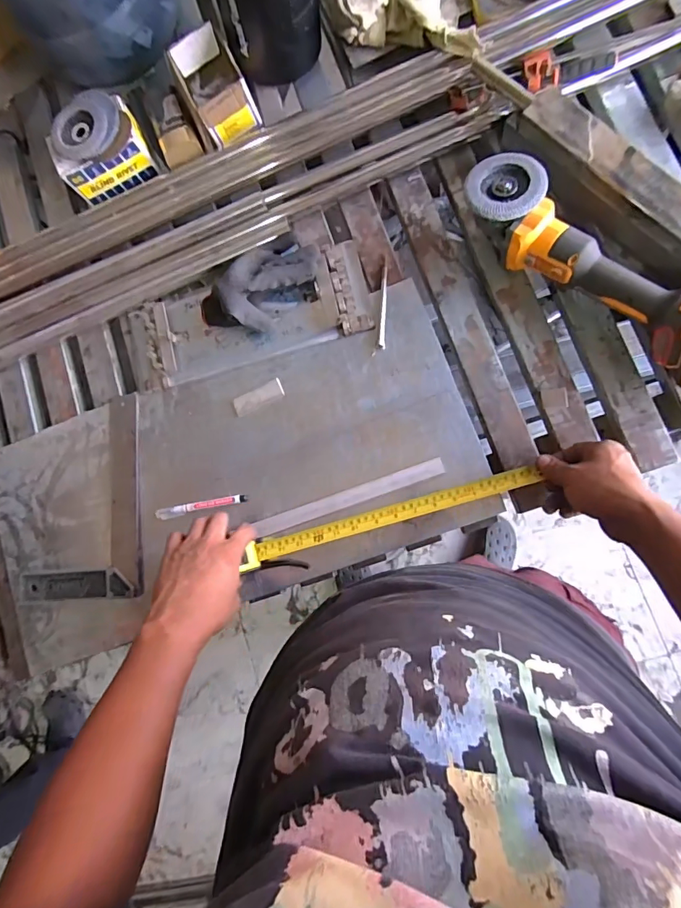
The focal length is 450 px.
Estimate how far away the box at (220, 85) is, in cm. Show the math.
Edges: (187, 33), (240, 139)
Real size across the view ≈ 17.7 cm
Size in the image = sqrt((240 - 187)^2 + (139 - 33)^2) = 119 px
Distance from the camera = focal length * real size / size in the image = 450 * 17.7 / 119 = 66.9 cm
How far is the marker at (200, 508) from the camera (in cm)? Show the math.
Edges: (155, 516), (247, 496)
Real size across the view ≈ 13.4 cm
Size in the image = sqrt((247 - 155)^2 + (516 - 496)^2) = 94 px
Distance from the camera = focal length * real size / size in the image = 450 * 13.4 / 94 = 64.1 cm
